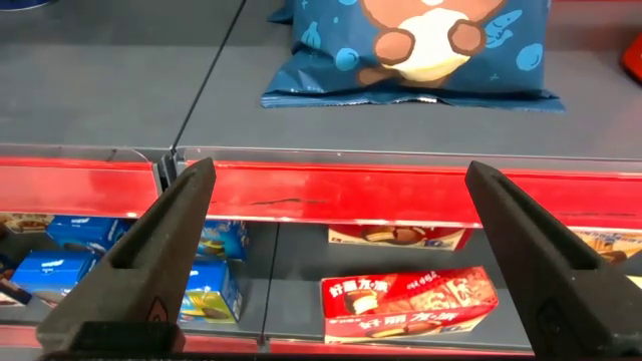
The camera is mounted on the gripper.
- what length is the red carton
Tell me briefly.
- The real-world length of the red carton comes to approximately 246 mm.
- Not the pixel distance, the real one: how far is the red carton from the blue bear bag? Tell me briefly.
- Straight-line distance, the red carton to the blue bear bag: 369 mm.
